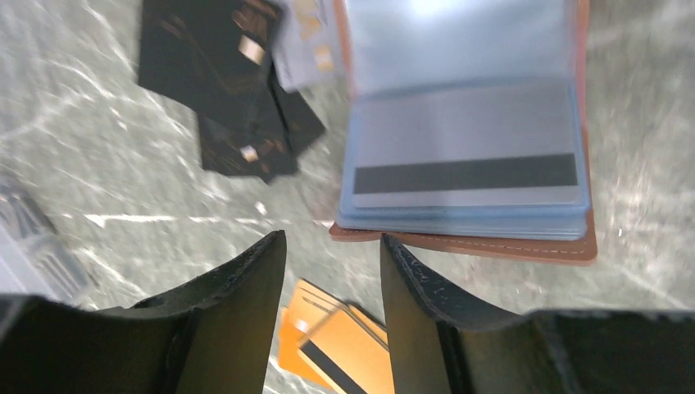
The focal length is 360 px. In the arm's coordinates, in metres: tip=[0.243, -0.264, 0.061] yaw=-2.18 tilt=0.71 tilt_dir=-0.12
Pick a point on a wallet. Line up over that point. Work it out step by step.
Wallet: at (565, 252)
Where the gripper would land: (339, 233)
Error right in the image ≈ 0.086 m
Error up in the image ≈ 0.008 m, ignoring height (the point only appears below the landing spot because of the viewpoint)
Image right, in the arm's axes = (cos(yaw), sin(yaw)) = (cos(-2.18), sin(-2.18)) = (-0.572, -0.820)
Image up, in the arm's axes = (-sin(yaw), cos(yaw)) = (0.820, -0.572)
Move = error right * image right + error up * image up = 0.086 * (-0.572, -0.820) + 0.008 * (0.820, -0.572) = (-0.043, -0.075) m
Goal = tip + move = (0.243, -0.264) + (-0.043, -0.075) = (0.200, -0.339) m
Length of the move = sqrt((-0.043)^2 + (-0.075)^2) = 0.086 m
Lined up before the move (within 0.02 m)? 0.086 >= 0.02, so no
